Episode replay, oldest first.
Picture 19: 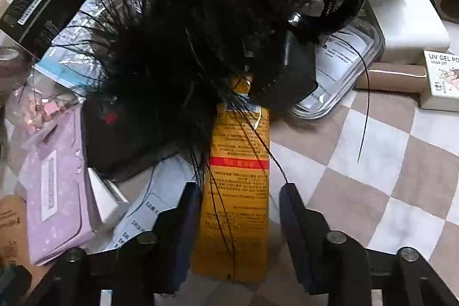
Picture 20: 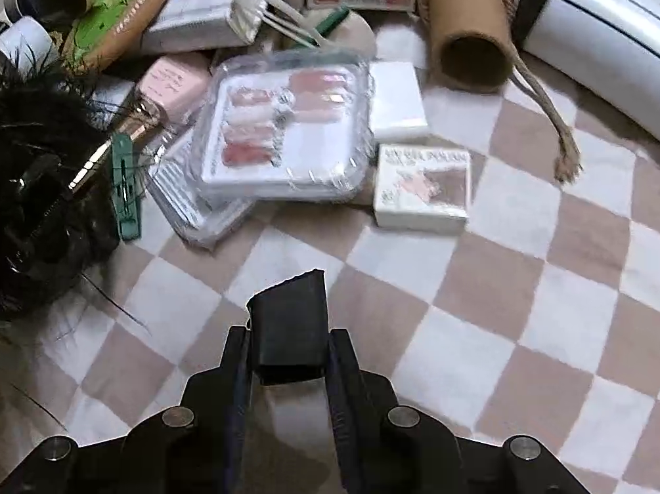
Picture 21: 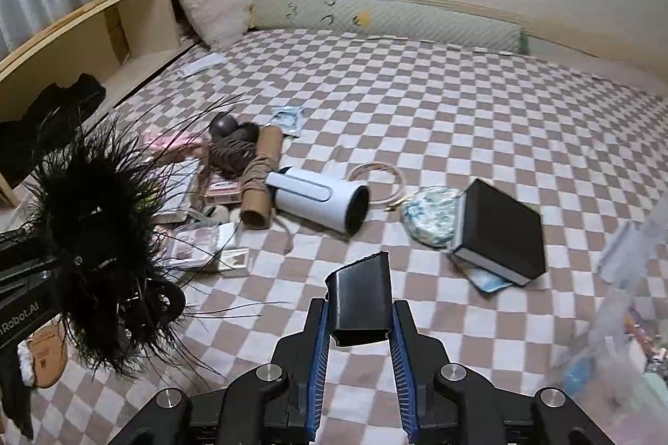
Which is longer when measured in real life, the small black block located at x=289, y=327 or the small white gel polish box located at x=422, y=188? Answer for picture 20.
small white gel polish box
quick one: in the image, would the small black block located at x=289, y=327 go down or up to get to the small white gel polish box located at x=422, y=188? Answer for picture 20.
up
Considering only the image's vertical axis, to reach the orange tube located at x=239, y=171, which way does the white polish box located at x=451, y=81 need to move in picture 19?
down
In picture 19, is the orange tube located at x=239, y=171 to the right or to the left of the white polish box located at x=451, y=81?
left
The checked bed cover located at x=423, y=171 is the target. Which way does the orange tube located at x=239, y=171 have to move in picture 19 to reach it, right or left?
right
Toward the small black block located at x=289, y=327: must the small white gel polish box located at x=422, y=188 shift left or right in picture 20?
left
